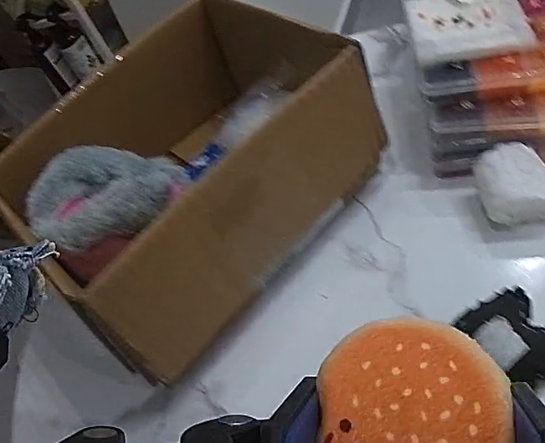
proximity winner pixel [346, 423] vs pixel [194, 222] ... pixel [346, 423]
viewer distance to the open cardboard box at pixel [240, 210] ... 319 millimetres
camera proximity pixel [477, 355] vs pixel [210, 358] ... pixel [477, 355]
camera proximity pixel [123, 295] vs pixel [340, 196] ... pixel [123, 295]
